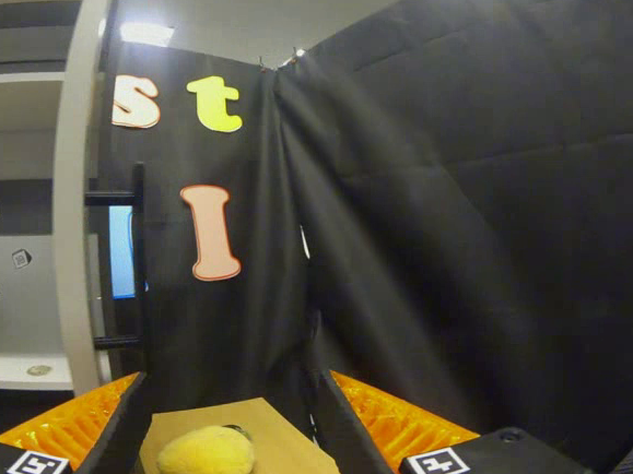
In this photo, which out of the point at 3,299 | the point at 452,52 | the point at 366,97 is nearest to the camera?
the point at 3,299

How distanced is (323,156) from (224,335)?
719 mm

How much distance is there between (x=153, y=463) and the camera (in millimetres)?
549

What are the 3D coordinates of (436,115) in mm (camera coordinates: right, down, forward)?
(334, -352, 841)

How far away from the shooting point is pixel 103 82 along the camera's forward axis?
33.0 cm

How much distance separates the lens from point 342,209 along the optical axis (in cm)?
108.1

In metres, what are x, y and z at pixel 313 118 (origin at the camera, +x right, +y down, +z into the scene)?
(0.004, -0.466, 1.163)

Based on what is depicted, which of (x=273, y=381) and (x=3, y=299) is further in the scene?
(x=273, y=381)

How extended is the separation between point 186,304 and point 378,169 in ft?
2.28

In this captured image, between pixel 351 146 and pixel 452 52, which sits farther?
pixel 351 146

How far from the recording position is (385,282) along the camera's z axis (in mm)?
952

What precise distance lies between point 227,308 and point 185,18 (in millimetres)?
2303

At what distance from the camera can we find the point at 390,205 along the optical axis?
0.95 metres

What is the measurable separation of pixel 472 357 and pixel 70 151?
2.908 feet

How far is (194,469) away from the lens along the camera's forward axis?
0.47 m

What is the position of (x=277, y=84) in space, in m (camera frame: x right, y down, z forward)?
(-0.135, -0.720, 1.331)

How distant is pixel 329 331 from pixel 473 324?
1.647 ft

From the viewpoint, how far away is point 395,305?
0.92 metres

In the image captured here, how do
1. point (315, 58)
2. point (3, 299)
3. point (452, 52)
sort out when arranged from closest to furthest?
point (3, 299) < point (452, 52) < point (315, 58)

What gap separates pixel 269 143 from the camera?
1.25 m

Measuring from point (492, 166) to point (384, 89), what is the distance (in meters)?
0.42

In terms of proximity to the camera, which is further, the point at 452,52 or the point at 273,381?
the point at 273,381

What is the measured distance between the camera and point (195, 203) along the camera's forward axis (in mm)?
990
